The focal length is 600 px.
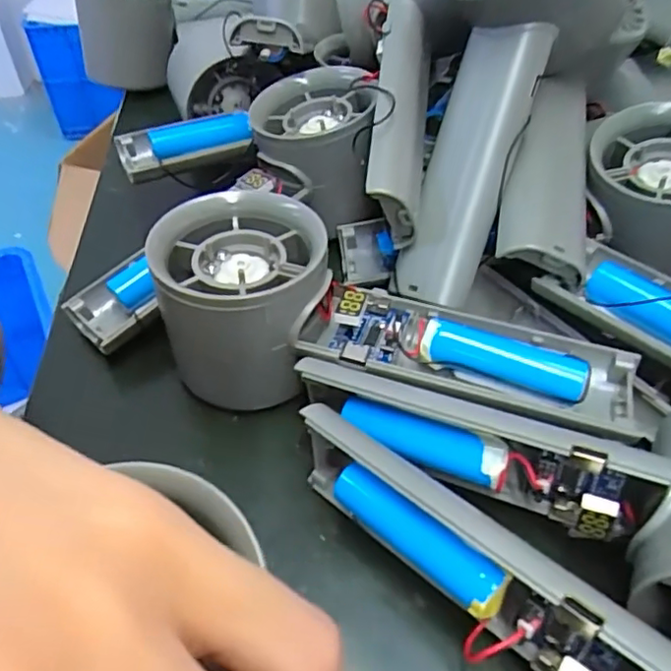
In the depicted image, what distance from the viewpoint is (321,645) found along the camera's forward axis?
0.321ft

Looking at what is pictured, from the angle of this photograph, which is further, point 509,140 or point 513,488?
point 509,140

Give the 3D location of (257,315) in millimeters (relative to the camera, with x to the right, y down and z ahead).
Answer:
(-23, -6, 179)

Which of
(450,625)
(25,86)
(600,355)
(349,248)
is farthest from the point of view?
(25,86)

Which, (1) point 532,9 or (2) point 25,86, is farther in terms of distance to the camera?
(2) point 25,86

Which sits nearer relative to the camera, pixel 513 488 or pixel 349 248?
pixel 513 488

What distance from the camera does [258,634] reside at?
96 mm

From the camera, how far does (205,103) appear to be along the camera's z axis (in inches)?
12.84

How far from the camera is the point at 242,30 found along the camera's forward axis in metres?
0.259

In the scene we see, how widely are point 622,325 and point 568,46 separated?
11.2cm

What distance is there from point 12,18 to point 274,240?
188.2 cm

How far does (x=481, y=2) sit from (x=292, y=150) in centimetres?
8.7

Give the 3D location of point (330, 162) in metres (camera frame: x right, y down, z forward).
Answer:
(-0.002, -0.071, 0.248)

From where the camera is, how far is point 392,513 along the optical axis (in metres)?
0.163

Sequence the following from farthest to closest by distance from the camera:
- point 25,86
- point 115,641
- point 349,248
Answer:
point 25,86
point 349,248
point 115,641

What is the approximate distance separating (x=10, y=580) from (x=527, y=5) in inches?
8.95

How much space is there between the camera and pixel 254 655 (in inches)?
3.77

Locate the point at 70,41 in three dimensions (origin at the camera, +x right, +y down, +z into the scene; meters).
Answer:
(-0.674, -0.747, 1.536)

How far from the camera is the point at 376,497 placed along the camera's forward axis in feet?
0.543

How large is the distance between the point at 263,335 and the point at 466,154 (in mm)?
105

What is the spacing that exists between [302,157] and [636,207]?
0.425ft

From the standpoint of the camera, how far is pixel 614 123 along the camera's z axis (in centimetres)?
24.4

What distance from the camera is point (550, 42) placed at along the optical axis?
0.219 meters
